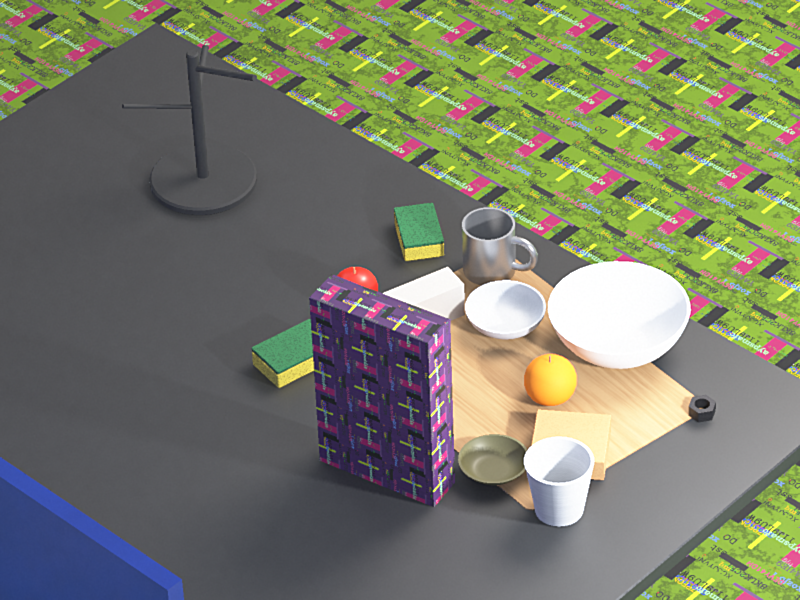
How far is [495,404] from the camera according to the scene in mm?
4481

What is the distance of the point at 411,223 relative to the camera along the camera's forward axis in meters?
4.726

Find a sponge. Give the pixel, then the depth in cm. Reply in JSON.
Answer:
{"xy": [419, 231], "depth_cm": 471.3}

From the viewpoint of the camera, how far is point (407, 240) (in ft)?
15.417

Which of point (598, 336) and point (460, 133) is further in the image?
point (460, 133)

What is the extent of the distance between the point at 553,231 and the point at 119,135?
141.6cm

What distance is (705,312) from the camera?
19.675ft

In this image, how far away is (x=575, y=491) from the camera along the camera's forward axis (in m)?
4.259

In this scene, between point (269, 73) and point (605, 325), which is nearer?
point (605, 325)

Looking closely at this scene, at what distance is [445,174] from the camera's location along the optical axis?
6312 mm

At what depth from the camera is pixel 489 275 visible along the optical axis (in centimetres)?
464.8

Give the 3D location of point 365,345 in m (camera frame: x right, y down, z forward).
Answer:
(-0.043, 0.056, 4.226)

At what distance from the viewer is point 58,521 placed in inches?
138.83

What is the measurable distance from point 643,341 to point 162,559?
0.731 m

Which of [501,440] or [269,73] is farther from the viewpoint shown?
[269,73]

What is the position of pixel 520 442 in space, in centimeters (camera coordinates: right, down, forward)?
(15.5, 18.3, 439.2)

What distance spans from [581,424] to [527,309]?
26.4cm

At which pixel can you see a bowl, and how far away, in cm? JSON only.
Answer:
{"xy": [493, 459], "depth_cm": 439.6}

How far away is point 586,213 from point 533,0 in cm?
66.6
